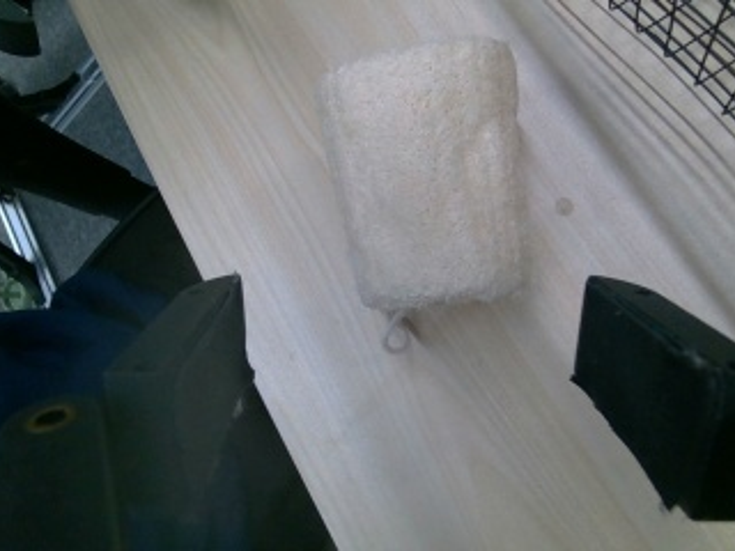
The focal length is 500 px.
point (191, 313) camera depth: 0.084 m
camera proximity point (74, 88) vs point (161, 338): point (161, 338)
point (499, 138) compared to point (561, 171), nearer: point (499, 138)
distance point (74, 88) to point (191, 313): 1.427 m
viewer distance to point (203, 175): 0.249 m
